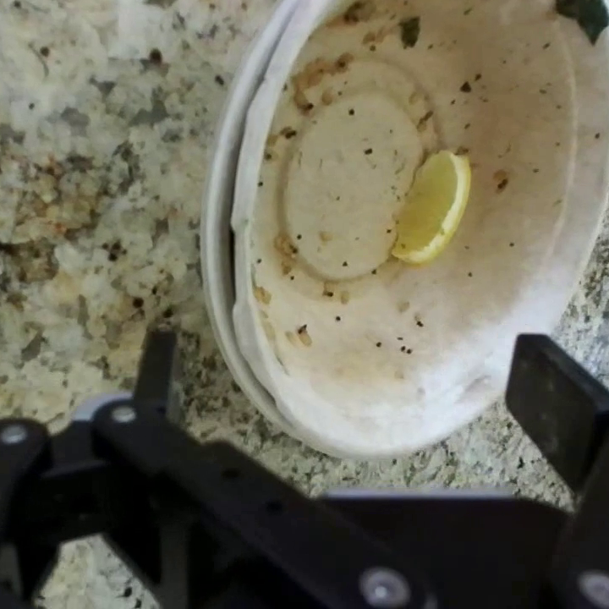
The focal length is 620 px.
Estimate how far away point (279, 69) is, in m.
0.18
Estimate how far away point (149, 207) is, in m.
0.24
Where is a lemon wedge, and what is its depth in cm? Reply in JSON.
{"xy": [435, 208], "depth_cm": 29.6}
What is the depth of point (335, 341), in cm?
29.3
